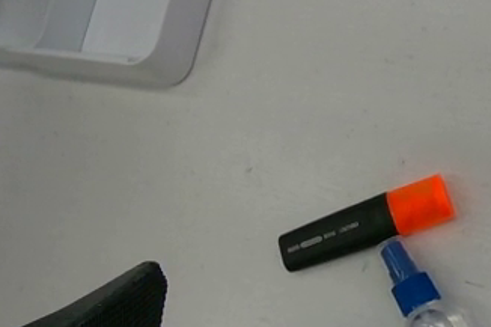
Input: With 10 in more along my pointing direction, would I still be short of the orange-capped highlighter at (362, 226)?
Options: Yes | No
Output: No
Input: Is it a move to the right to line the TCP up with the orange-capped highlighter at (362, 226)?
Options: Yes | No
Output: Yes
